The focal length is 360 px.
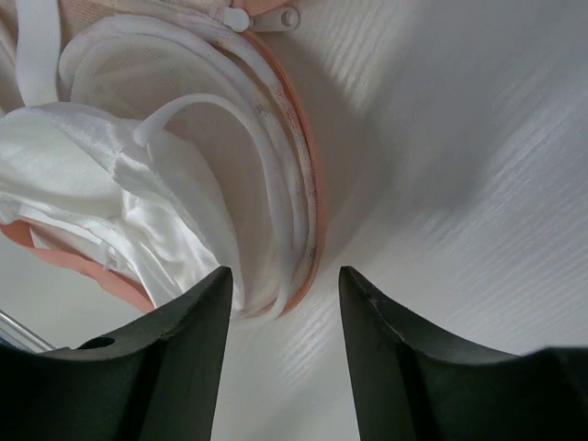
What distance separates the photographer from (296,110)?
0.134 metres

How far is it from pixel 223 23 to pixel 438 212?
0.380 feet

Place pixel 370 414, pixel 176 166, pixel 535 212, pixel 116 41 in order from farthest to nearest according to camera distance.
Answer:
pixel 116 41
pixel 535 212
pixel 176 166
pixel 370 414

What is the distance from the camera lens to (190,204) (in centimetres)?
12.0

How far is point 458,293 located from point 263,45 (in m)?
0.139

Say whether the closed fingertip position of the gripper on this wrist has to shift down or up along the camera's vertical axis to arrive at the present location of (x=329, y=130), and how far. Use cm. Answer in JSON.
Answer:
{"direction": "up", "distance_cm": 6.0}

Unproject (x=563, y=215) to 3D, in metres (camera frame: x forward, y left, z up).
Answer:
(0.131, -0.099, 0.003)

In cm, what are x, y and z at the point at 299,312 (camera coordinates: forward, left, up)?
(21.9, -0.4, -5.4)

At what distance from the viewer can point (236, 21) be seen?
0.138m

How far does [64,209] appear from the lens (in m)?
0.167

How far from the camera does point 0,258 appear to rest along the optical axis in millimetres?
346

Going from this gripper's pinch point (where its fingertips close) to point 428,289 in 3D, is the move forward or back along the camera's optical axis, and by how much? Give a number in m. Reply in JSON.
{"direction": "forward", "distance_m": 0.026}

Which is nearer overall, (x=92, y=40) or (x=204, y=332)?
(x=204, y=332)

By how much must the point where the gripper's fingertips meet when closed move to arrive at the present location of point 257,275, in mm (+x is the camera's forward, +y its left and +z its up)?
(42, 15, -7)

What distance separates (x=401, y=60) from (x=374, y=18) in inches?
0.67

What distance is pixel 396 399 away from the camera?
70mm

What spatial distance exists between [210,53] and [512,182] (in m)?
0.124

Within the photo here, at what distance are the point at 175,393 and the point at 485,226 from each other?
0.129 meters

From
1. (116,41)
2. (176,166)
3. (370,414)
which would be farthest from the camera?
(116,41)

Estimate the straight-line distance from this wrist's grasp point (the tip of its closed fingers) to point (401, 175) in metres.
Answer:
0.063

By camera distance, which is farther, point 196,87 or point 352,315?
point 196,87

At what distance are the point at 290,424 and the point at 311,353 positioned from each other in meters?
0.107

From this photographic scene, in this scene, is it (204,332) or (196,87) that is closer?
(204,332)

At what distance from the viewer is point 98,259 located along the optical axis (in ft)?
0.893

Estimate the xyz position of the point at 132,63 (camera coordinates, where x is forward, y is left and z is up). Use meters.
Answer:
(0.161, 0.073, 0.072)

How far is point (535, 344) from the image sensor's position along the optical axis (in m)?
0.169

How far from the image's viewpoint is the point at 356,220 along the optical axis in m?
0.170
